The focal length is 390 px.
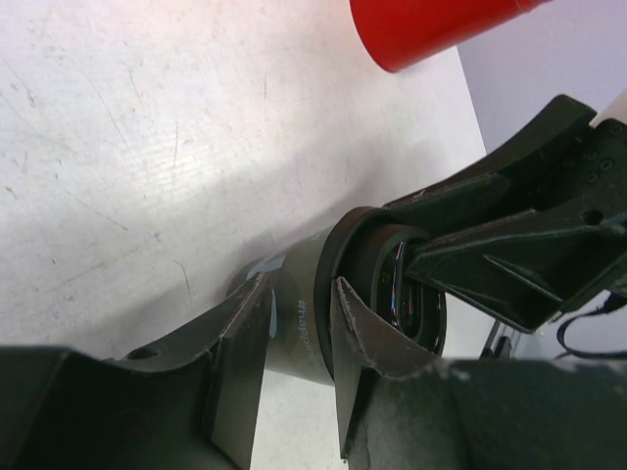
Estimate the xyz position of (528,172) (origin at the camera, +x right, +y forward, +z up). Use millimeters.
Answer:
(115, 203, 35)

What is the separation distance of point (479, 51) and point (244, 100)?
53.1 cm

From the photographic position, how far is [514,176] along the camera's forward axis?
20.3 centimetres

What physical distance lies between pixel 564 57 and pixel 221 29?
1.810ft

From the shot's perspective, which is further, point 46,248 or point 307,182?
point 307,182

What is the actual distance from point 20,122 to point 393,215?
16.9 cm

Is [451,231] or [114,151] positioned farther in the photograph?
[451,231]

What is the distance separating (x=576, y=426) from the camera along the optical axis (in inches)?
1.16

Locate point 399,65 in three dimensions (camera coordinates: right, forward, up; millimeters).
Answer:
(91, 396, 180)

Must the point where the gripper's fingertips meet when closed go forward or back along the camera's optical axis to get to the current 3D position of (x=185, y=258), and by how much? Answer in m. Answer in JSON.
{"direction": "forward", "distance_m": 0.061}

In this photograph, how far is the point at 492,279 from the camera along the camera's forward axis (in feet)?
0.601

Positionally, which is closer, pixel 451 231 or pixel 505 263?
pixel 505 263

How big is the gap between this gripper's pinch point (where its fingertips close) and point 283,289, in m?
0.021

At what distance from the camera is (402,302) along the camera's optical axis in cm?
16.9

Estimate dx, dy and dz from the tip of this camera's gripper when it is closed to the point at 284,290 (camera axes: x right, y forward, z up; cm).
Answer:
(-0.7, 1.8, -0.5)

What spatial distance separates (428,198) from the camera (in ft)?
0.653

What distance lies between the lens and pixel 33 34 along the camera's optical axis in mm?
169

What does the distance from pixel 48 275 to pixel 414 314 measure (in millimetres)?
162

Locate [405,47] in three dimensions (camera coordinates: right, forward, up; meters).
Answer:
(0.091, 0.371, 0.186)

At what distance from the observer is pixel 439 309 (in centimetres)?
18.9

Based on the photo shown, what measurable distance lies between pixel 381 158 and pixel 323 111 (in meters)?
0.087

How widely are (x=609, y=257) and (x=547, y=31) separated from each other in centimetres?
54.7

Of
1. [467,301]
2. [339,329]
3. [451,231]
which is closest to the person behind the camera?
[339,329]

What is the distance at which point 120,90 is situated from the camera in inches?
7.64

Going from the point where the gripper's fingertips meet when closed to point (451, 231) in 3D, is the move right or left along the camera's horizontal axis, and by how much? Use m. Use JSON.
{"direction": "right", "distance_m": 0.083}

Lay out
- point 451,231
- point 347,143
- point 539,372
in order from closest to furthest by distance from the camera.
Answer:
point 539,372 < point 451,231 < point 347,143

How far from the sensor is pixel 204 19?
9.36 inches
